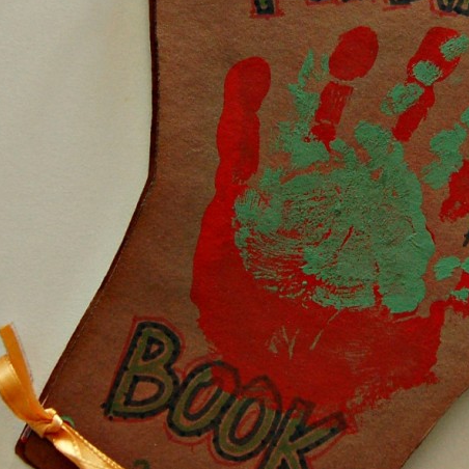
Prompt: Tell me how far into the scene the painted handprint near 349,223 sits, measured from the camera.
A: 909 mm
B: 2850 mm
C: 1609 mm
D: 513 mm
Response: D

